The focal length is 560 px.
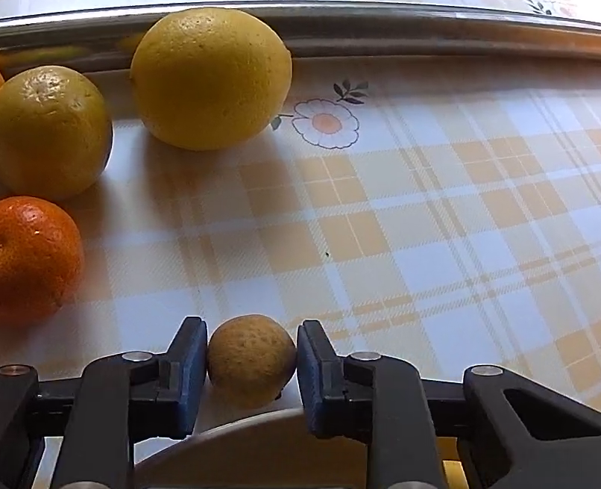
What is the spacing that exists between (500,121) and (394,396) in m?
0.225

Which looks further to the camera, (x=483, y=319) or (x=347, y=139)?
(x=347, y=139)

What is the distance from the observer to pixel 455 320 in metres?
0.207

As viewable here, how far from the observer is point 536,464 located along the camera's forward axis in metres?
0.066

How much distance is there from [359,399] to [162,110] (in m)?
0.129

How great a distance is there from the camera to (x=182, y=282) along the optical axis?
18.8cm

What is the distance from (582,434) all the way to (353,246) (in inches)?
5.60

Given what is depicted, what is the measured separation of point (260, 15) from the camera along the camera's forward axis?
0.234 metres

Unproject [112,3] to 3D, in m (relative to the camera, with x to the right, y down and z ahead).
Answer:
(-0.096, -0.125, 0.259)

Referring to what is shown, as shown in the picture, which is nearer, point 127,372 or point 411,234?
point 127,372

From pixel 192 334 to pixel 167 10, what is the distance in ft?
0.499

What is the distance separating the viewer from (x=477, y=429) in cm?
8.8

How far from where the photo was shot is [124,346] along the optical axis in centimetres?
17.1

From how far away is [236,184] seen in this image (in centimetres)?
21.5

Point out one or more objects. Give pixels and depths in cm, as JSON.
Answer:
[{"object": "greenish-yellow round citrus", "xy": [49, 131], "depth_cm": 16.4}, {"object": "bright orange mandarin", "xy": [23, 258], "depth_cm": 14.5}, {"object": "large yellow lemon-like fruit", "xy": [211, 78], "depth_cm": 18.4}, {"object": "long shiny metal pole", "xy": [407, 24], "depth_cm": 26.5}, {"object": "yellow-and-white checked floral tablecloth", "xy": [483, 217], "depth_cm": 23.9}]

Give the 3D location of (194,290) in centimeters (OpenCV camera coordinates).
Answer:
(-3.6, 1.6, 18.8)

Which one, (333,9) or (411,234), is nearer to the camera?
(411,234)

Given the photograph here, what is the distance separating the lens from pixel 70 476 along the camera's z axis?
64mm
